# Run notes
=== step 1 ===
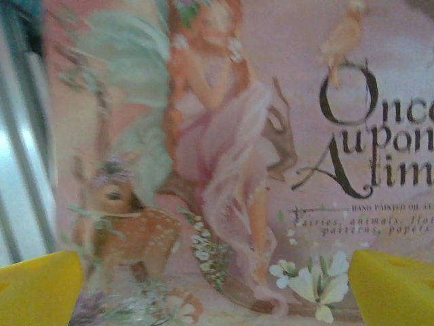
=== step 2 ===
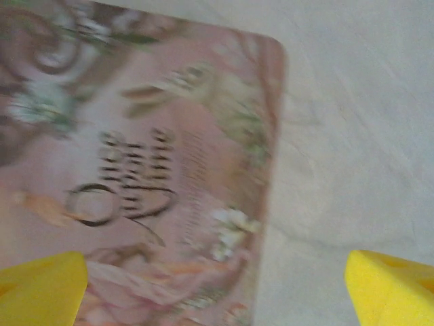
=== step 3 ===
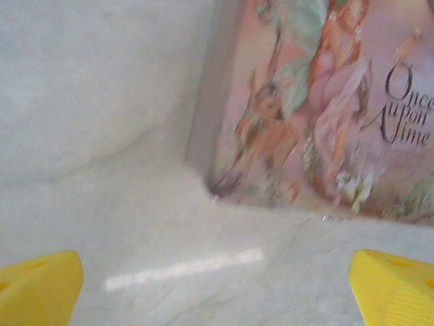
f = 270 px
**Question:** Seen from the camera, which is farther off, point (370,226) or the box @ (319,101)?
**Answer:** Point (370,226) is the farther one.

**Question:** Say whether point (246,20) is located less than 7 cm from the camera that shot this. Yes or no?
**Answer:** no

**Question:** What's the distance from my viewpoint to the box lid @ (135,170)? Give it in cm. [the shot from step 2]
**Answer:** I'd say 15.6 cm.

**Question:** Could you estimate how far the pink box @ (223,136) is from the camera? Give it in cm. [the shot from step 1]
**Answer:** It's roughly 12.5 cm from the lens.

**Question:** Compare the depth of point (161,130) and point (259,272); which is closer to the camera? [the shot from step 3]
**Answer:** That would be point (161,130).

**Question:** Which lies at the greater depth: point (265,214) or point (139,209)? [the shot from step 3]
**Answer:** Point (265,214) is further away.

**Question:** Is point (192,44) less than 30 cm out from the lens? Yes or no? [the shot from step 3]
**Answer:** yes

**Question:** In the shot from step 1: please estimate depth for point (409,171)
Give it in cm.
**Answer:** 12.4 cm from the camera.

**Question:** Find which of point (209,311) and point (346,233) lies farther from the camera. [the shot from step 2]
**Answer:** Point (346,233) is more distant.

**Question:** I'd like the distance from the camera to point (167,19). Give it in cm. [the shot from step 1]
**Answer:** It's about 12.4 cm away.

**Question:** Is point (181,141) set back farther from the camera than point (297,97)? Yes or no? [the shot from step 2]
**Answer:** no

